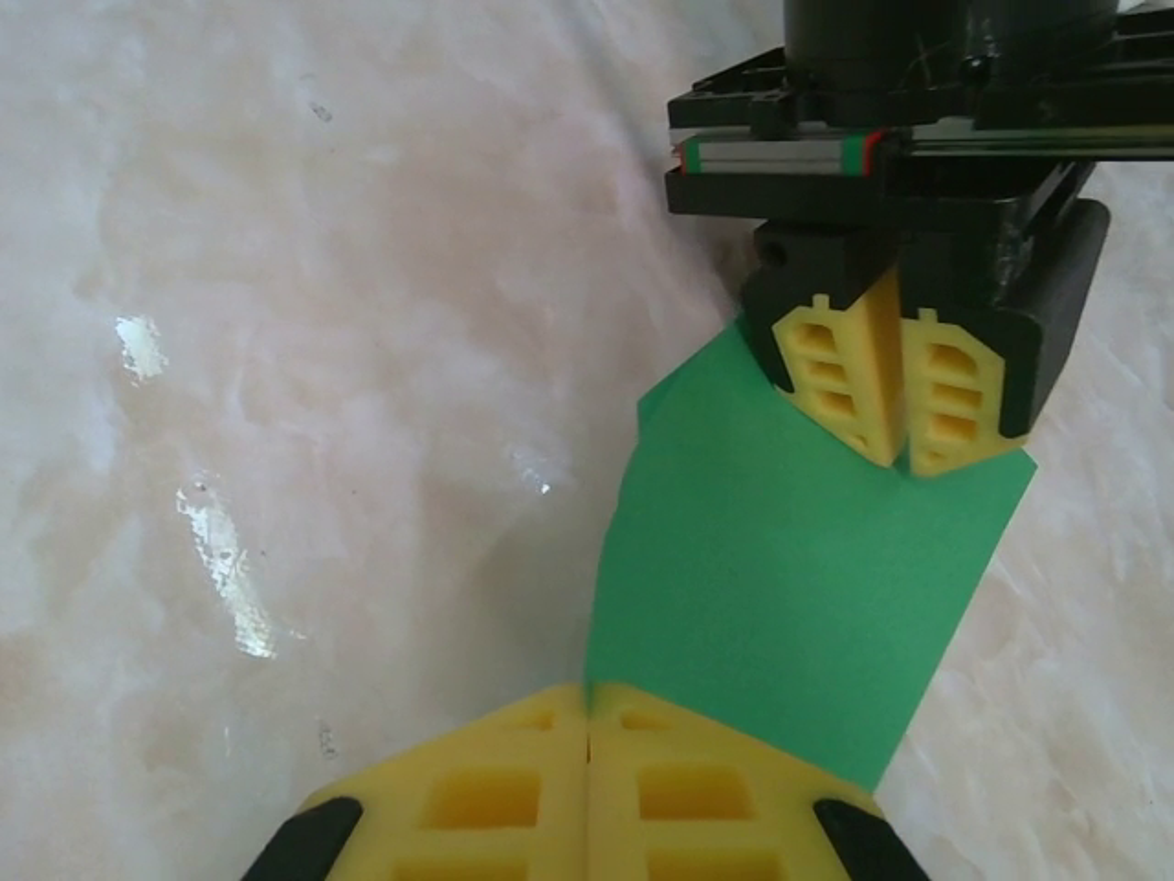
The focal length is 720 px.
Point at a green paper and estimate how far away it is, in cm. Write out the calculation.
Position in the image: (789, 582)
Edges: (622, 485), (952, 632)
Size in the image = sqrt((952 - 622)**2 + (632 - 485)**2) = 361 px
Real size ~ 9.0 cm
Depth = focal length * real size / size in the image = 720 * 9.0 / 361 = 18.0 cm
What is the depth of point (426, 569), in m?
0.143
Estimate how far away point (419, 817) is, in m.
0.064
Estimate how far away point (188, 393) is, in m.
0.135
